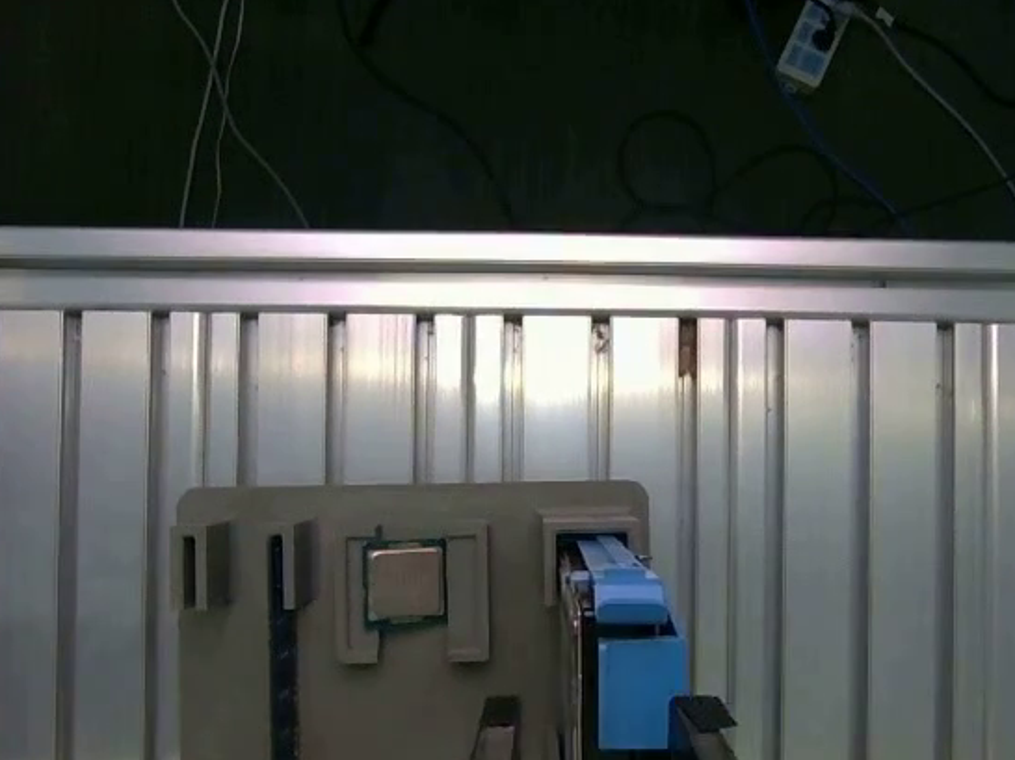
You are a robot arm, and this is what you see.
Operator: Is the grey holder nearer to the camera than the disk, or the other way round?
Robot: disk
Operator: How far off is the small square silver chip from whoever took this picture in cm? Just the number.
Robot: 31.5
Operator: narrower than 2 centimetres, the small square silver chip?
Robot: no
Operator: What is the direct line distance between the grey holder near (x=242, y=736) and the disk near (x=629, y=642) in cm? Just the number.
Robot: 22.5
